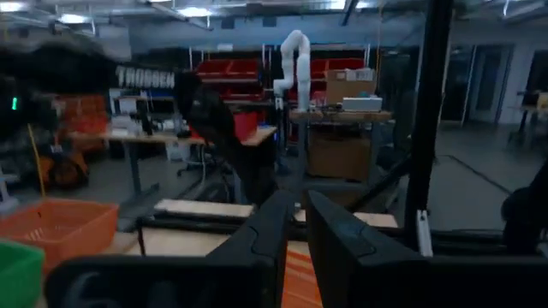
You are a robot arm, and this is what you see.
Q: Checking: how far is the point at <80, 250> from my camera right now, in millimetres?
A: The camera is 397 millimetres from the point at <80, 250>.
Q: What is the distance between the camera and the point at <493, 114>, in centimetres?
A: 550.6 centimetres from the camera.
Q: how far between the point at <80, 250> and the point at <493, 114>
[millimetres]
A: roughly 6983 millimetres
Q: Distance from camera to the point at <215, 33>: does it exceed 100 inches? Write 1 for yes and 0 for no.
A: 1
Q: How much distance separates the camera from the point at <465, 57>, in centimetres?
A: About 542.2 centimetres.
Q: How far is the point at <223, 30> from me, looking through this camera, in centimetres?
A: Close to 525.1 centimetres.
